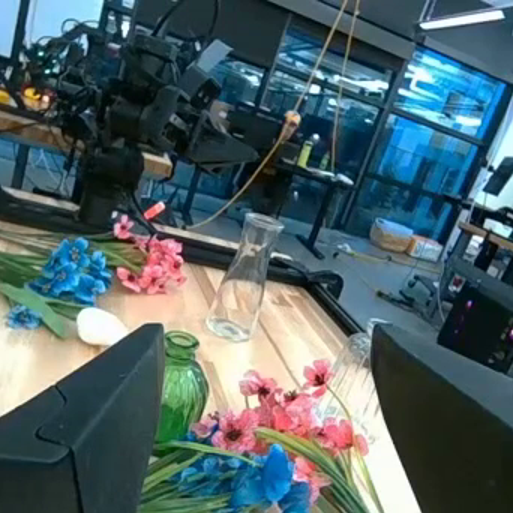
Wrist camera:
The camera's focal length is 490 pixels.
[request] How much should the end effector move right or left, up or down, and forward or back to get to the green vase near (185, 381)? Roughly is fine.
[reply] Left by 4 cm, down by 13 cm and forward by 19 cm.
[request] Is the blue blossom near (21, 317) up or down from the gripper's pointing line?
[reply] Down.
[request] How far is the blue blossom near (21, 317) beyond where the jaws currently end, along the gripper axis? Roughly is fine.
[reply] 26 cm.
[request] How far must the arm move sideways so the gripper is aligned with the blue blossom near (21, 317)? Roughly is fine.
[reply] Left by 19 cm.
